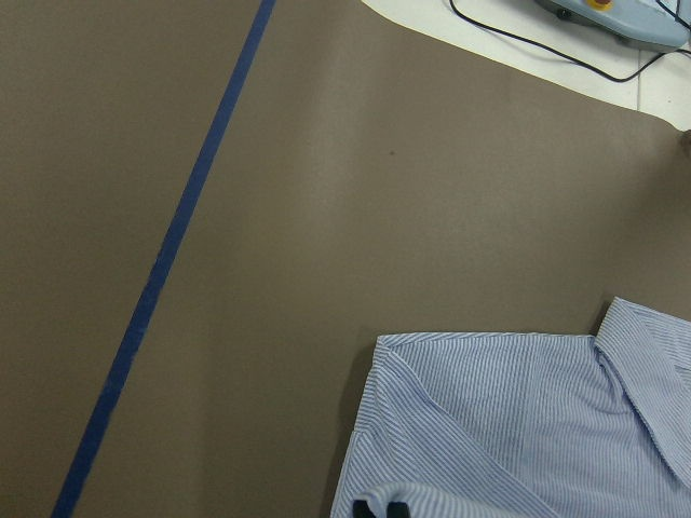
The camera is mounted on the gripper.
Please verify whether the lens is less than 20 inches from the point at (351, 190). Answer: yes
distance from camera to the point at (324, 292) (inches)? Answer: 12.5 inches or so.
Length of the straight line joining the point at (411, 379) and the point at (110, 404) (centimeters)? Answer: roughly 17.3 centimeters
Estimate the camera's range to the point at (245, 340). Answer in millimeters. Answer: The point at (245, 340) sits about 298 millimeters away.
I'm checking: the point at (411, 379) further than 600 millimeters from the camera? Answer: no
